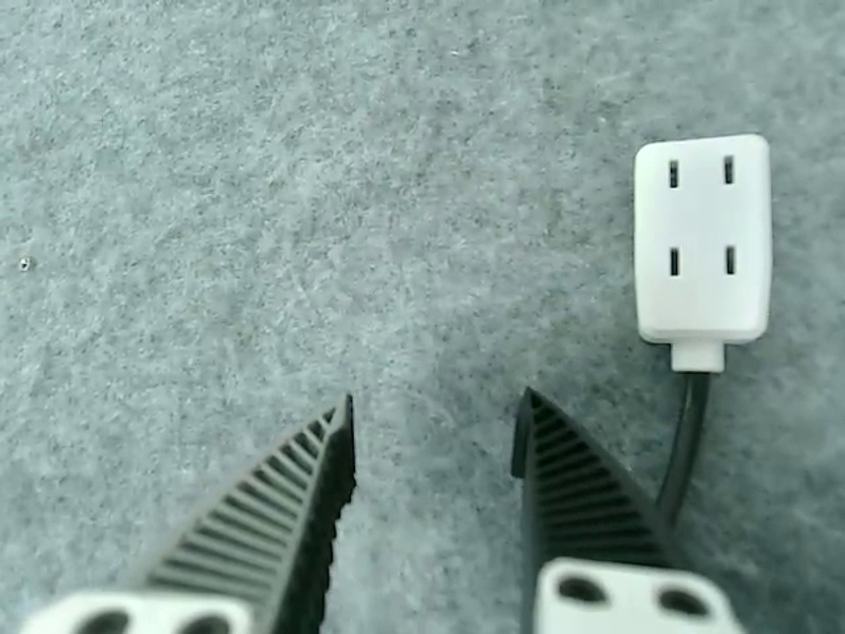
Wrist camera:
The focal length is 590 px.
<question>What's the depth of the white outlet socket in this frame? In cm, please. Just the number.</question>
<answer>14.1</answer>
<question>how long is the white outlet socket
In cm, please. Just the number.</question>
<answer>5.6</answer>
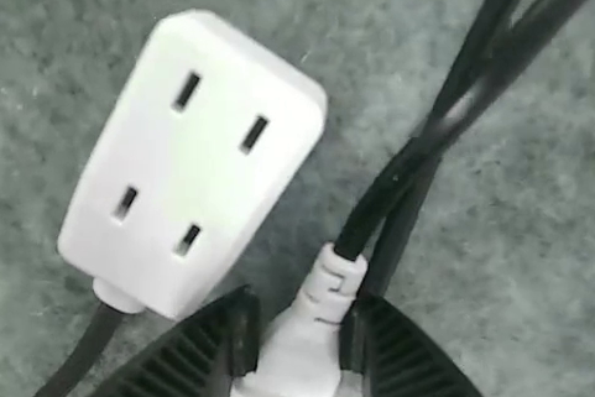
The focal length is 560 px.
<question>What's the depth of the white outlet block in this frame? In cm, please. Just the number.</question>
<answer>8.8</answer>
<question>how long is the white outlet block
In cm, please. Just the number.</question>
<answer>4.9</answer>
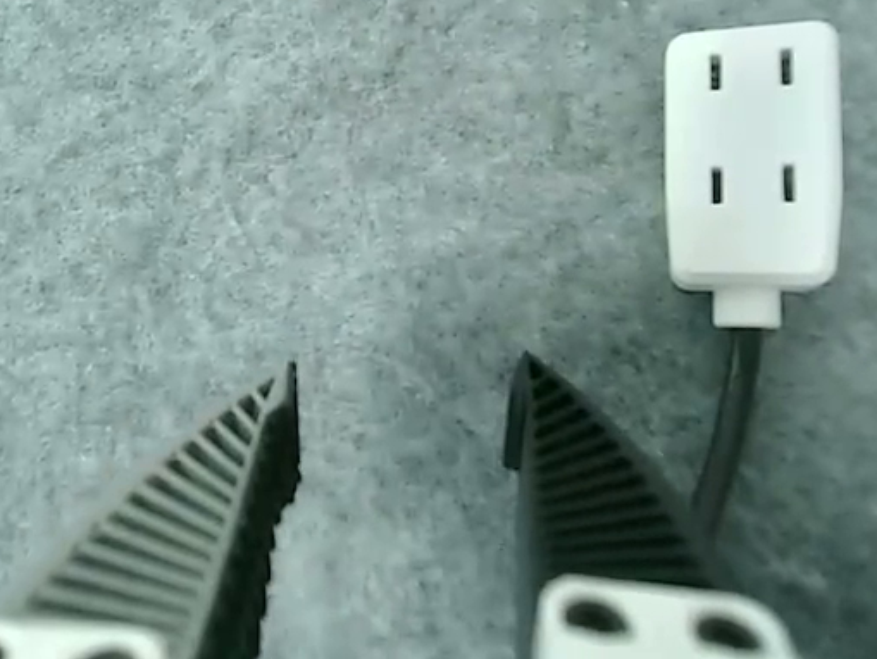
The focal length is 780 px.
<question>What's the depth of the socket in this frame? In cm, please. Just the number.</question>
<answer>14.3</answer>
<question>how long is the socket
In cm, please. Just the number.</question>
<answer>5.6</answer>
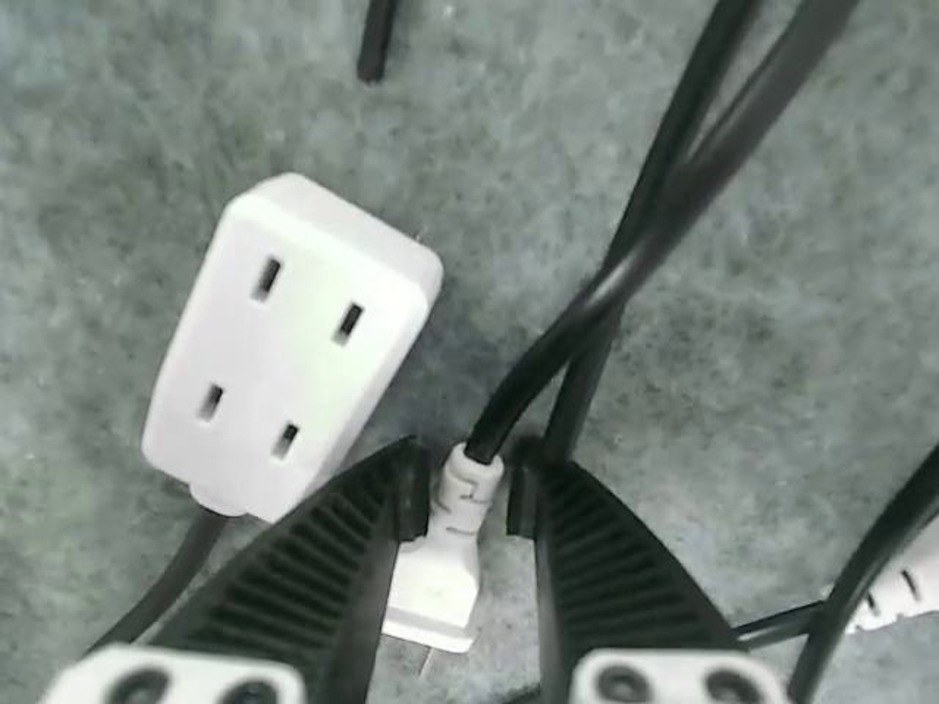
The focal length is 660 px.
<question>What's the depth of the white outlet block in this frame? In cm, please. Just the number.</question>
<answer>9.0</answer>
